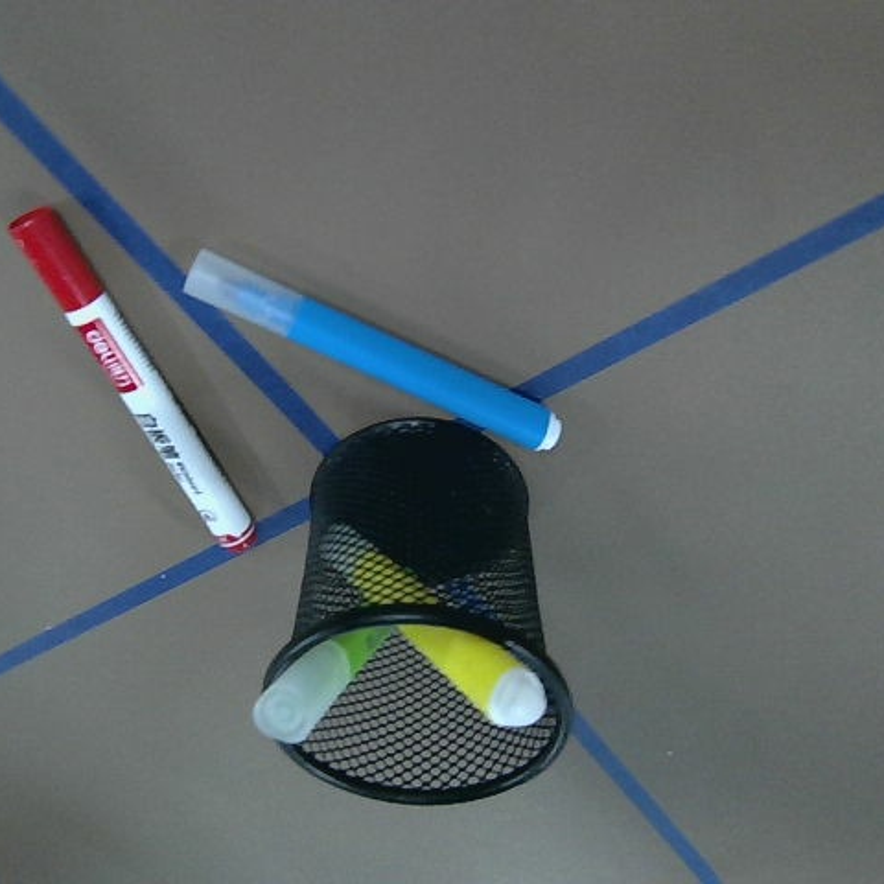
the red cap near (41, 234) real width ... 0.015 m.
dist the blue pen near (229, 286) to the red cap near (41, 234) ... 0.059 m.
